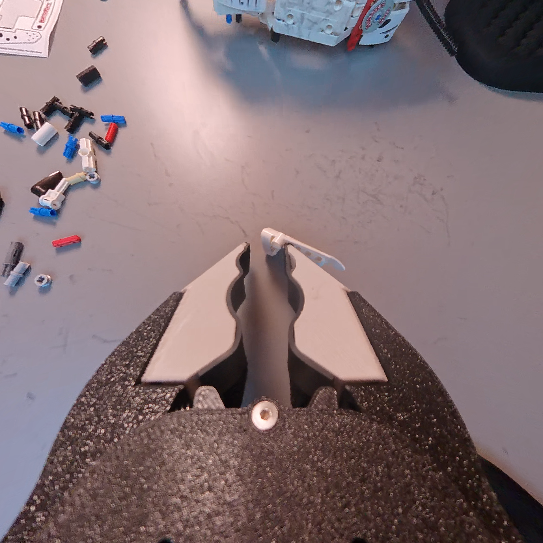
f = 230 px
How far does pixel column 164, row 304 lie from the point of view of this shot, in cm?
9.0cm
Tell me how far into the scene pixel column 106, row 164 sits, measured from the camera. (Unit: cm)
17.0cm
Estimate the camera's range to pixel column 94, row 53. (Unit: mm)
188mm
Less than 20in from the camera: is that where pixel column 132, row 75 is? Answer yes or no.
yes
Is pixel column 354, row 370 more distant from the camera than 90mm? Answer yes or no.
no
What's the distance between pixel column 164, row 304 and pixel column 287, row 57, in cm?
24.4cm
